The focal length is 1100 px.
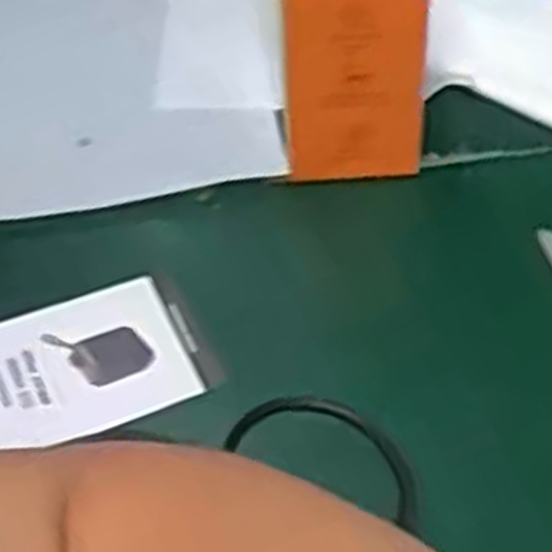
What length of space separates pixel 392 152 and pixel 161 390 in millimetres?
161

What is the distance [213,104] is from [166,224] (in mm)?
85

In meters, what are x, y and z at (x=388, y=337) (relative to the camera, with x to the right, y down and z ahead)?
(0.057, 0.031, 0.563)

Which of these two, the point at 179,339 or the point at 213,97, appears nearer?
the point at 179,339

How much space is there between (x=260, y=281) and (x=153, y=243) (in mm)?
55

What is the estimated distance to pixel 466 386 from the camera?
1.863ft

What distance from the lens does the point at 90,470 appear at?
0.326 m

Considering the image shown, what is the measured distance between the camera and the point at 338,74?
0.490 meters

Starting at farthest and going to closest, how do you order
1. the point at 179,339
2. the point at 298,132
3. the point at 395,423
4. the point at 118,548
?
the point at 395,423 → the point at 298,132 → the point at 179,339 → the point at 118,548

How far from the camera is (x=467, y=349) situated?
563mm

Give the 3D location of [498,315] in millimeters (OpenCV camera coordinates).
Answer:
(114, 20, 556)

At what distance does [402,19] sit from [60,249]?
0.631 ft

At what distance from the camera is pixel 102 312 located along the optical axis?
48.6 cm

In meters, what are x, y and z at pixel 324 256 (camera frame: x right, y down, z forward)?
(0.024, -0.010, 0.549)

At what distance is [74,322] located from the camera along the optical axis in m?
0.485

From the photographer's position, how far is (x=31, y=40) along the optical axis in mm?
619

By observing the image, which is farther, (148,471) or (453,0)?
(453,0)

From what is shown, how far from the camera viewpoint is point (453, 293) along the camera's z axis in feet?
1.820

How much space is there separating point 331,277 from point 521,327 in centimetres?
10.1

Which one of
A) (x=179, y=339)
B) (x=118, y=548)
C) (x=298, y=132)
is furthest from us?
(x=298, y=132)

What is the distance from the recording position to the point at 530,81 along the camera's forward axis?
0.574 meters

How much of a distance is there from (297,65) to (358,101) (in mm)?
32

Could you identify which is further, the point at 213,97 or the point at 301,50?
the point at 213,97
